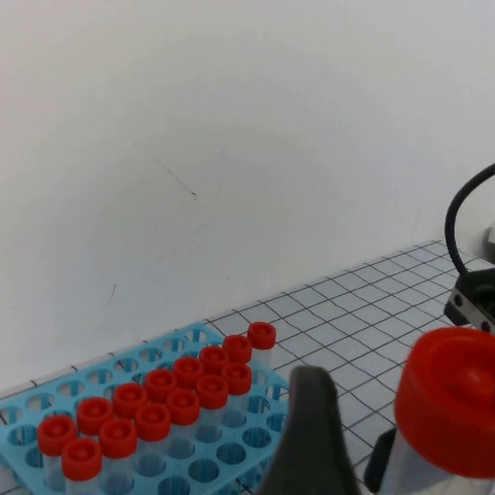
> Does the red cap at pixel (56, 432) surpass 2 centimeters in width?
yes
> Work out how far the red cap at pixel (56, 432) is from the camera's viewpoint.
50.5 centimeters
